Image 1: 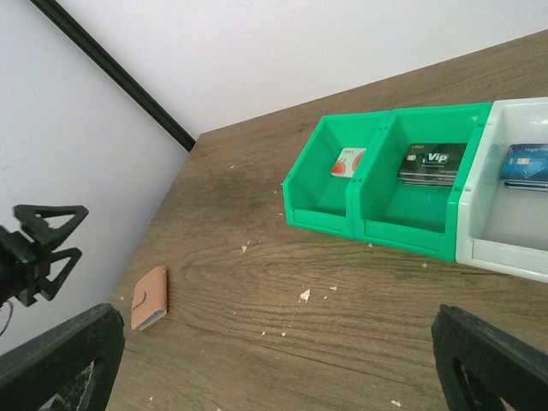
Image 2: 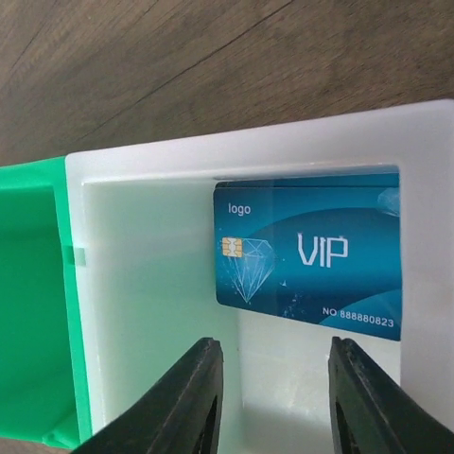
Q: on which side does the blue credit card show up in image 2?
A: right
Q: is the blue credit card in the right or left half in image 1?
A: right
